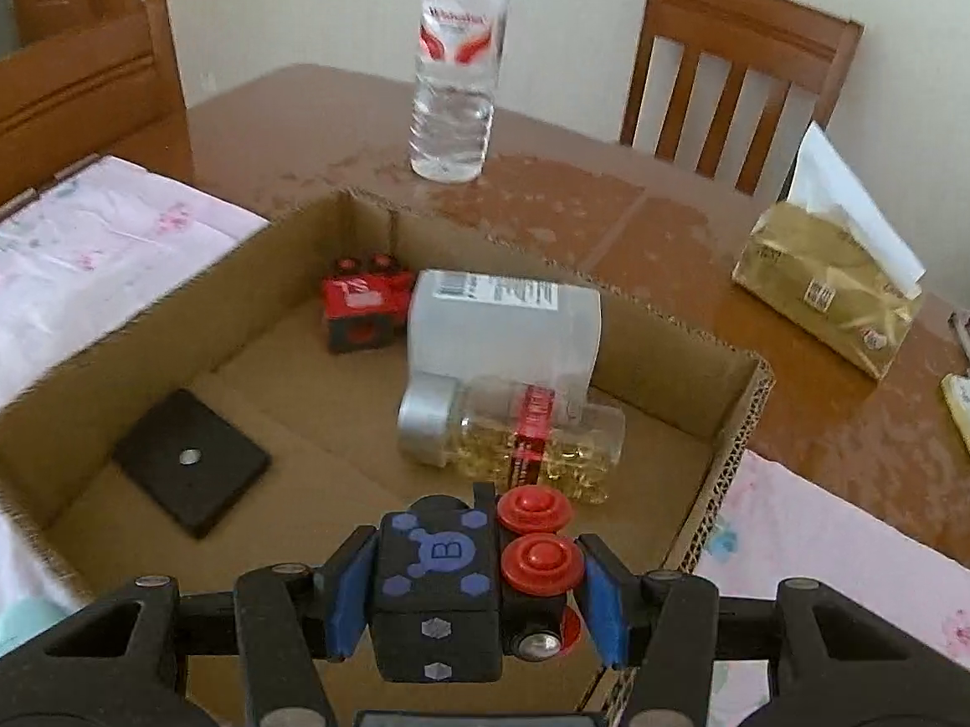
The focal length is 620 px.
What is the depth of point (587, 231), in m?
0.45
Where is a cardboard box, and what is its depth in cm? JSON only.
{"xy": [726, 463], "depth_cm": 22.3}
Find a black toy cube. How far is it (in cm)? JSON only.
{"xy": [438, 580], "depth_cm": 11.7}
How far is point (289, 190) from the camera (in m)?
0.46
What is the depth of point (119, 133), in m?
0.55
